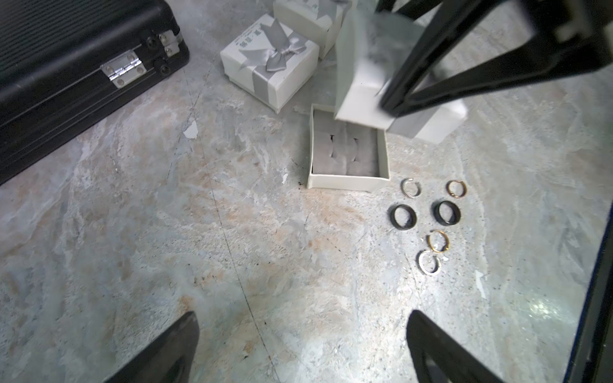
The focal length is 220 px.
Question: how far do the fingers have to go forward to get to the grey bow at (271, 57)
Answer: Approx. 186 millimeters.

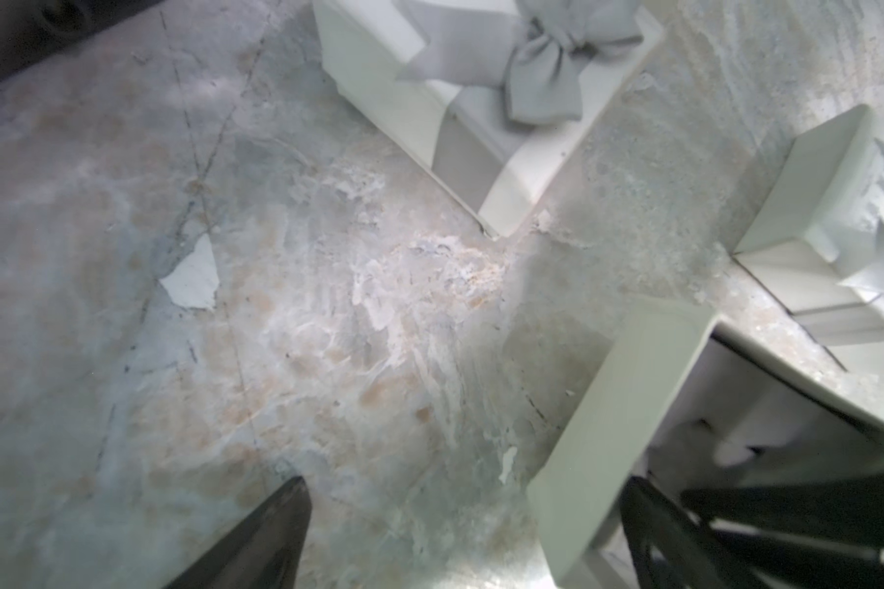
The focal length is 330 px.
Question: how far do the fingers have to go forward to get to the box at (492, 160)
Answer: Approx. 28 millimeters.

